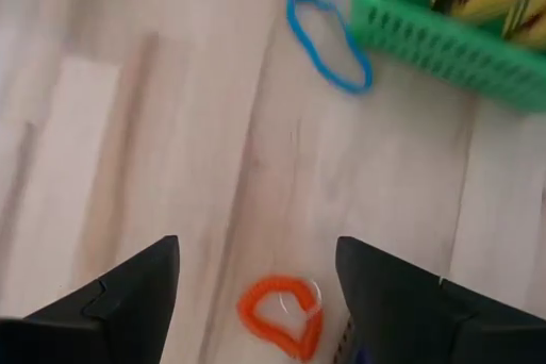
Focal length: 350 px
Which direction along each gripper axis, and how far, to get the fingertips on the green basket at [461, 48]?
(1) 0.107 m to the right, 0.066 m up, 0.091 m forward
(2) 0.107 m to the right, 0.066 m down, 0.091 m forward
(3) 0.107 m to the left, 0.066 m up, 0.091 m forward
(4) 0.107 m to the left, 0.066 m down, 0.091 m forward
(1)
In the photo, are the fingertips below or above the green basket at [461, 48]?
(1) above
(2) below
(2)
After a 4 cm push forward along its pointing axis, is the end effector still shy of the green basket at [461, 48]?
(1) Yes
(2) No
(1)
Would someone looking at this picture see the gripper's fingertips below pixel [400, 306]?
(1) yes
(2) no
(2)
